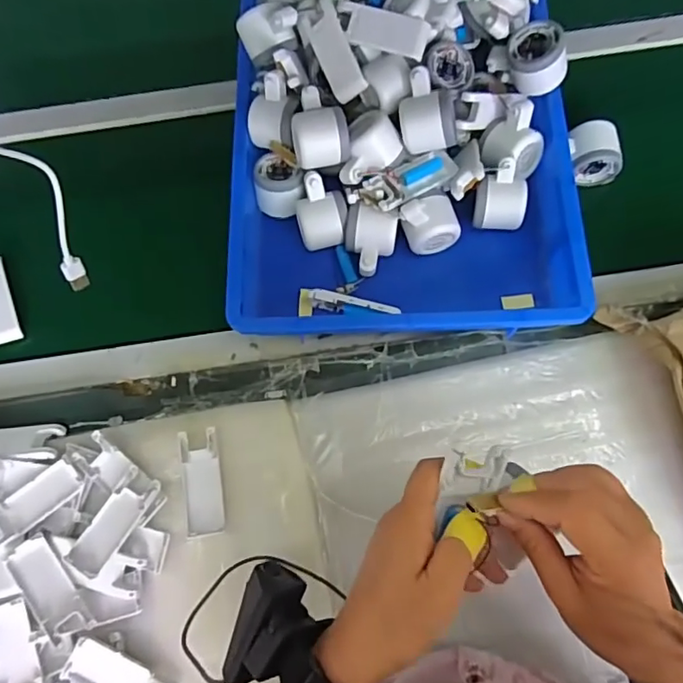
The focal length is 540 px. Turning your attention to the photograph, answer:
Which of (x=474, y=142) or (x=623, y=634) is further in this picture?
(x=474, y=142)

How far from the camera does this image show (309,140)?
567 mm

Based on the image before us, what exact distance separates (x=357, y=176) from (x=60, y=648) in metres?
0.543

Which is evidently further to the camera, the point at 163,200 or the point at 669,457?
the point at 163,200

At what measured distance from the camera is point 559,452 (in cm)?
55.7

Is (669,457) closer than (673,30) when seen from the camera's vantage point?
Yes

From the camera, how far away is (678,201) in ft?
2.940

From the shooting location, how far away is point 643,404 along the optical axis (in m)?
0.559

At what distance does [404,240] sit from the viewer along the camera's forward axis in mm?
617

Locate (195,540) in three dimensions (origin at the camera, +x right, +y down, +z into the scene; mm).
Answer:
(-143, 195, 536)

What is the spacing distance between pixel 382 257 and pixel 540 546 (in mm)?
374

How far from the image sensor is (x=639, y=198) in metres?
0.957

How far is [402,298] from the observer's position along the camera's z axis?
0.622 m

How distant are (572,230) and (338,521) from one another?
1.242ft

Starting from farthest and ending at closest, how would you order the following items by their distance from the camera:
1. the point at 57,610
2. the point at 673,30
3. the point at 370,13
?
the point at 673,30, the point at 370,13, the point at 57,610

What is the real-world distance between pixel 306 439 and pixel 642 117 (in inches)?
31.27

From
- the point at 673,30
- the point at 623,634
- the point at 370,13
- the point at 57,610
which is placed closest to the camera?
the point at 623,634

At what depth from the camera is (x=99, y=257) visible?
76.8 centimetres

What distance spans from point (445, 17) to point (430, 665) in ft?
2.021

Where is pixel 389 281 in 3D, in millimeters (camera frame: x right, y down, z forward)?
(55, -68, 620)

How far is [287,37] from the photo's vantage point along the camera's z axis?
601mm

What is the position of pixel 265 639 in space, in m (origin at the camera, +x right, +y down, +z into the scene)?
(-0.044, 0.171, 0.315)

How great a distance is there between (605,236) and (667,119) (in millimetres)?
216
